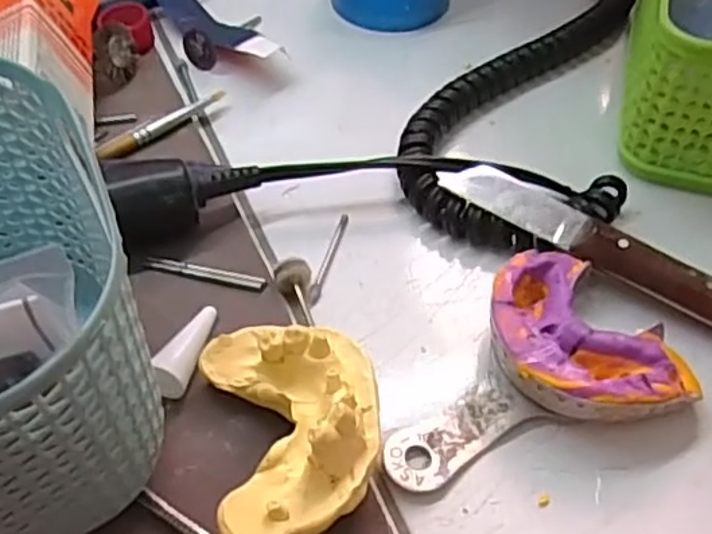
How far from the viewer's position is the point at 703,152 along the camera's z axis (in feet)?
0.952

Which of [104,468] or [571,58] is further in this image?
[571,58]

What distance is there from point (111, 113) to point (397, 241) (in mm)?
136

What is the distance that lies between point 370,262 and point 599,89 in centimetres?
14.6

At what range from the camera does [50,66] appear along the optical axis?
0.289 metres

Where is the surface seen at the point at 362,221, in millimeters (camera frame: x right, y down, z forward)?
(3, -17, 296)

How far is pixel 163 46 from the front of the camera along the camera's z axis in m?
0.362

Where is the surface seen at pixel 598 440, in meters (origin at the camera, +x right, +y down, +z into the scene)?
(0.075, 0.054, 0.237)

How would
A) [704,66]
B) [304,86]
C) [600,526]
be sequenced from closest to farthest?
[600,526] → [704,66] → [304,86]

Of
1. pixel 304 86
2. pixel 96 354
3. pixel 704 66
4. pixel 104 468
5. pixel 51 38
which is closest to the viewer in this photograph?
pixel 96 354

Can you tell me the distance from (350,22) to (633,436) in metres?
0.238

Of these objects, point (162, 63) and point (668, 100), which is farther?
point (162, 63)

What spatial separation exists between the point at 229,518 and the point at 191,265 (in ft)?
0.342

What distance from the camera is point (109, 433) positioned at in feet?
0.580

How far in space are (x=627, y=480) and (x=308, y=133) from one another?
187mm

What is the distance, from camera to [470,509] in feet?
0.735

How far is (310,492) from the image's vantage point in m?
0.206

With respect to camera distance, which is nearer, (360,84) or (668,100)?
(668,100)

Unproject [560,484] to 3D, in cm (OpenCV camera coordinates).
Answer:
(6.1, 6.5, 22.9)

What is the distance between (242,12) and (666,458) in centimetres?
27.9

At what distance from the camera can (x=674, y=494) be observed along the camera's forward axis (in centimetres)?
22.7

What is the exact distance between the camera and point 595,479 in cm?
23.0

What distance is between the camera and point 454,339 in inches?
10.28
